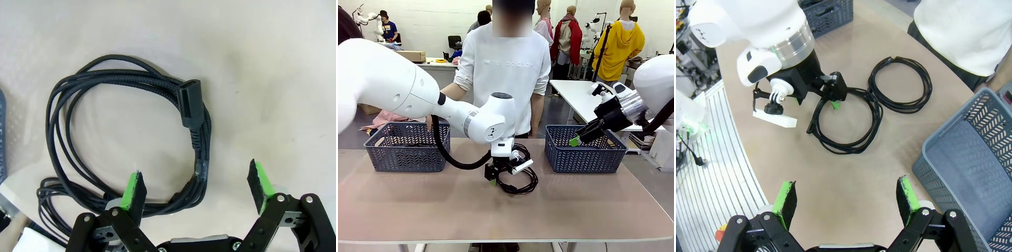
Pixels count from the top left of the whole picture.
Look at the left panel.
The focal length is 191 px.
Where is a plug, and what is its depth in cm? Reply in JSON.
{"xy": [190, 102], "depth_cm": 12.1}
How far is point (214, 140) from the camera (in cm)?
16.7
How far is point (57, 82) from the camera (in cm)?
16.3
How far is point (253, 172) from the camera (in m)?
0.126
